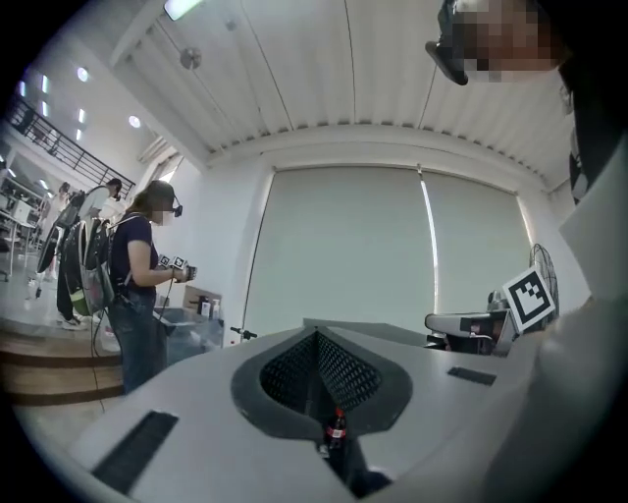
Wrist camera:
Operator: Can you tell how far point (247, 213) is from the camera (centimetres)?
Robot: About 133 cm
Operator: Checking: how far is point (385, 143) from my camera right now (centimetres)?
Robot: About 123 cm
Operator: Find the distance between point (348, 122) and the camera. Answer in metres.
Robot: About 1.24 m
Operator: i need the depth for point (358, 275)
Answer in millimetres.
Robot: About 1191 mm
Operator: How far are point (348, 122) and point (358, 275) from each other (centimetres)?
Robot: About 157 cm
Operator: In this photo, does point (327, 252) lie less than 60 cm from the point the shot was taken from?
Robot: No
